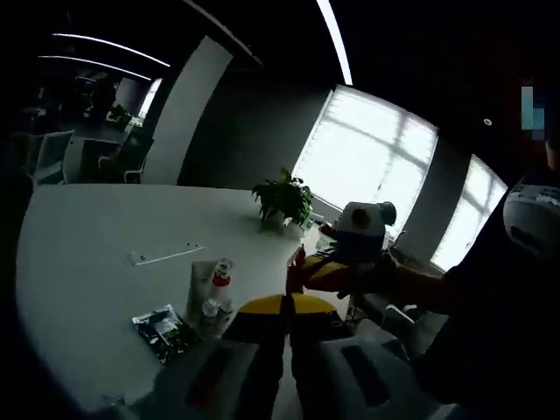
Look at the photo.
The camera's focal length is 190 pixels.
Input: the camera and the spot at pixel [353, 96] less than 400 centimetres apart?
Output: yes
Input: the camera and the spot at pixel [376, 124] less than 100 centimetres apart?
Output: no
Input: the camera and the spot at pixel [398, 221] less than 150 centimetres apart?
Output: no
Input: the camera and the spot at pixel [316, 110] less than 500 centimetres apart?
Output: yes
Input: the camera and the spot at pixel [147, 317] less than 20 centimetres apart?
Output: no
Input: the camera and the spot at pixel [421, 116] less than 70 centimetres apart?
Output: no
